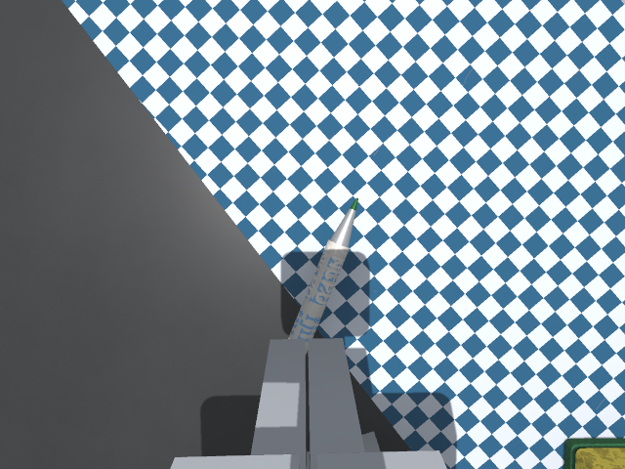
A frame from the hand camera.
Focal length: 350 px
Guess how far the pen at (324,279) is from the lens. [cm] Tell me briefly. 15.5 centimetres.
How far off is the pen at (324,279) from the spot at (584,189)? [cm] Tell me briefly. They're about 12.6 centimetres apart.
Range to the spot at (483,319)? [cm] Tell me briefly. Its depth is about 16.6 centimetres.
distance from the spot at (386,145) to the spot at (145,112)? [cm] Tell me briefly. 11.0 centimetres or so.
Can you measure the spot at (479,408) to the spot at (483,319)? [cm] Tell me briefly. Around 4.3 centimetres, point to point.
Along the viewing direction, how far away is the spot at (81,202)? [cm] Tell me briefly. 16.3 centimetres from the camera.
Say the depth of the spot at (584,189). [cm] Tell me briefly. It's 16.2 centimetres away.
